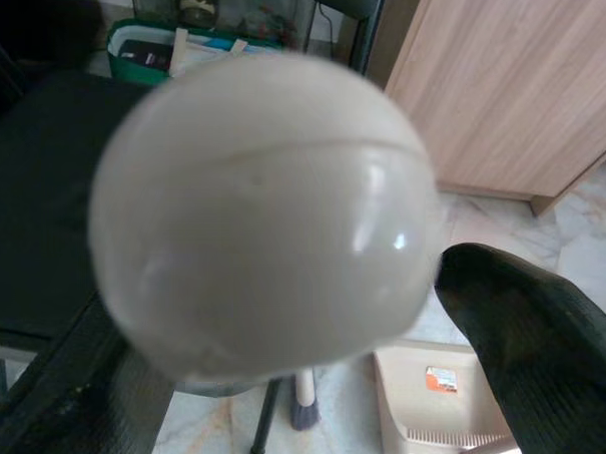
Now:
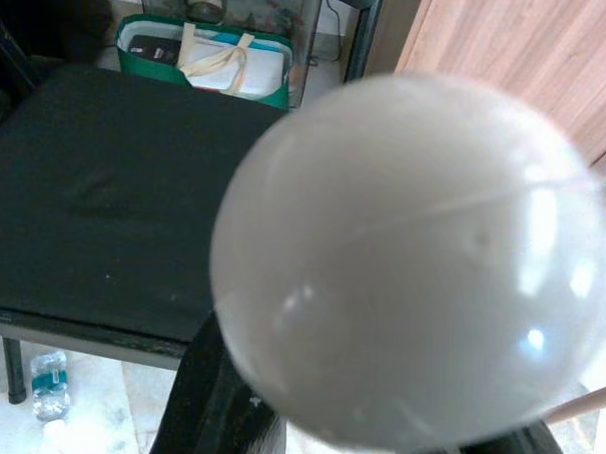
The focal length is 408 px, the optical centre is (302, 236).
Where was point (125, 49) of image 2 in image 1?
[116, 54]
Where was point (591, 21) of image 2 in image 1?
[582, 34]
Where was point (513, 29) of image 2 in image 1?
[506, 40]
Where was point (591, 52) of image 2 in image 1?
[582, 64]
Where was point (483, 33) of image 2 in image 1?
[476, 44]
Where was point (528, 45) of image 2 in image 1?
[521, 56]
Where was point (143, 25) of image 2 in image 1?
[135, 30]
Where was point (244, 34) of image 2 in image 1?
[237, 40]
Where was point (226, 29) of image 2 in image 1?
[219, 35]
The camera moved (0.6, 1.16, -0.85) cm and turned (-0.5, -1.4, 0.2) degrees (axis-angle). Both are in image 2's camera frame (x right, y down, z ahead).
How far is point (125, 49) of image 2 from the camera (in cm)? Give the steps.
Same point in image 1: (116, 54)
Lens distortion: small
Without the rotation = (116, 54) rotated by (0.5, 1.4, -0.2) degrees = (127, 52)
Shift in y = 52 - 49 = 3 px, too small to triangulate
Depth ≈ 85.1 cm
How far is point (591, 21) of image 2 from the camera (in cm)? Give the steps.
Same point in image 1: (582, 34)
Lens distortion: small
Without the rotation = (582, 34) rotated by (0.5, 1.4, -0.2) degrees = (597, 25)
Shift in x = 597 - 591 = 6 px, too small to triangulate
Depth ≈ 70.6 cm
